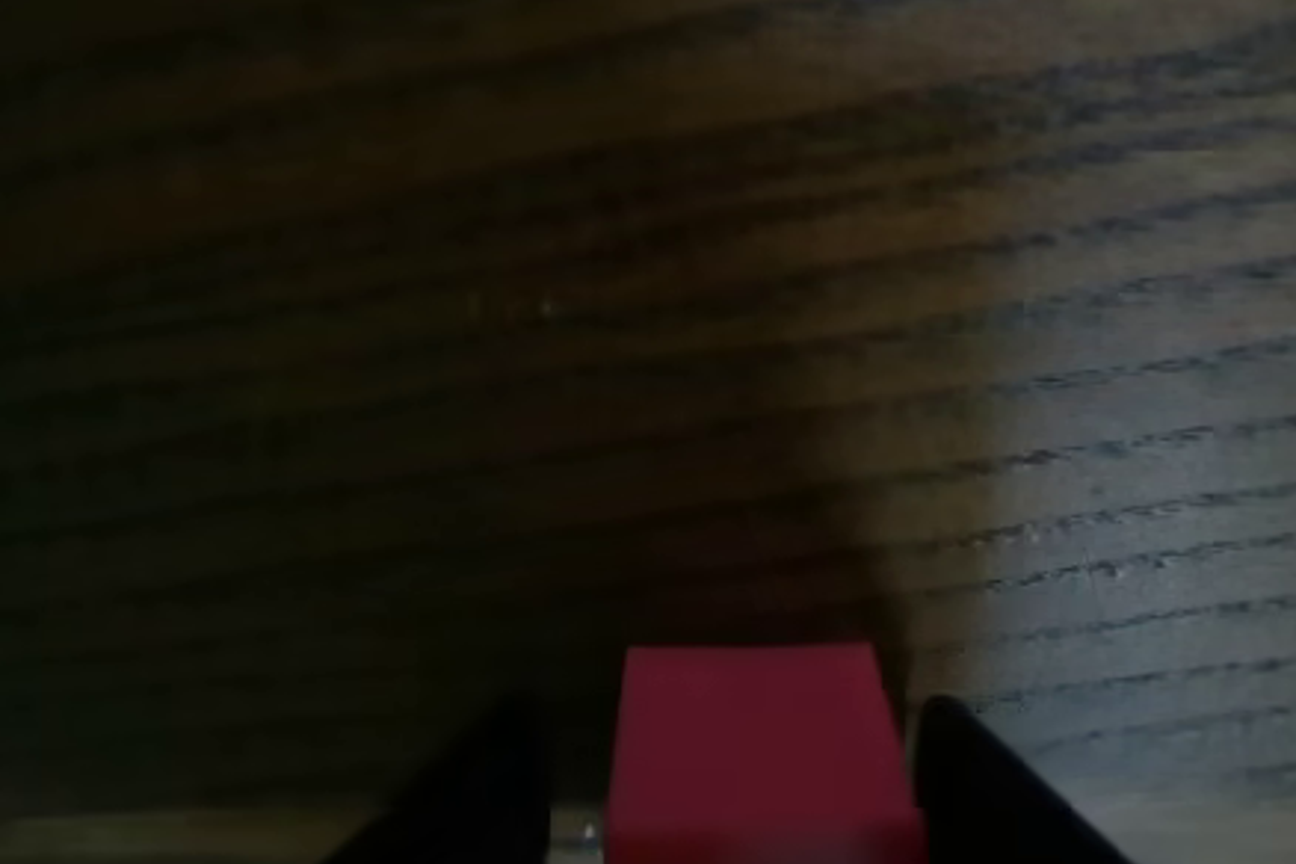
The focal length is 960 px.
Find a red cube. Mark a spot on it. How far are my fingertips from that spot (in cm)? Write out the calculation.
Where the fingertips would meet: at (723, 749), depth: about 9.7 cm
Red cube: at (761, 812), depth: about 7.6 cm
Ahead = object depth - fingertip depth = 7.6 - 9.7 = -2.1 cm
Right of the fingertips: about 0.3 cm
Down from the fingertips: about -0.2 cm
Total distance = sqrt(ahead^2 + right^2 + down^2) = sqrt((-2.1)^2 + 0.3^2 + (-0.2)^2) = 2.1 cm
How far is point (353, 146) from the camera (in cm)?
8.6
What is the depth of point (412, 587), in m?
0.10
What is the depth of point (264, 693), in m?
0.10
